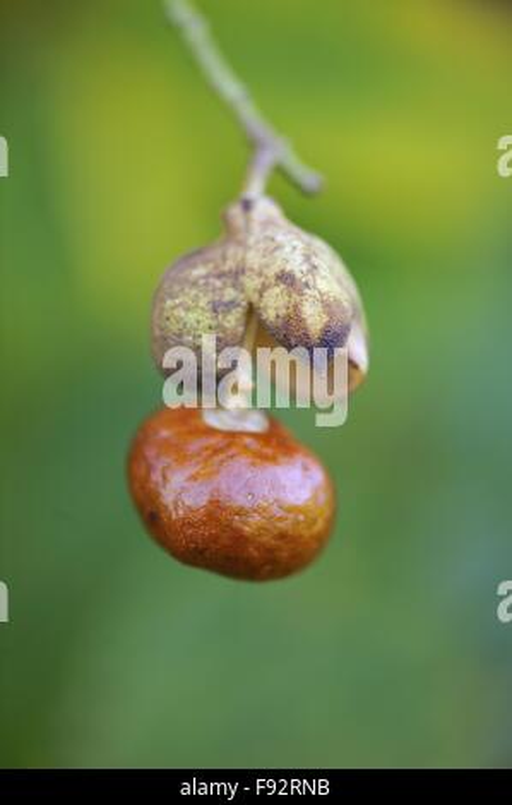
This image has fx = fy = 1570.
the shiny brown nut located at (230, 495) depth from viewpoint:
204 mm.
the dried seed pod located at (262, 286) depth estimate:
200 mm.
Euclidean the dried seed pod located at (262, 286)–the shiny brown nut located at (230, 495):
28 mm.
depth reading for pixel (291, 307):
196 mm.
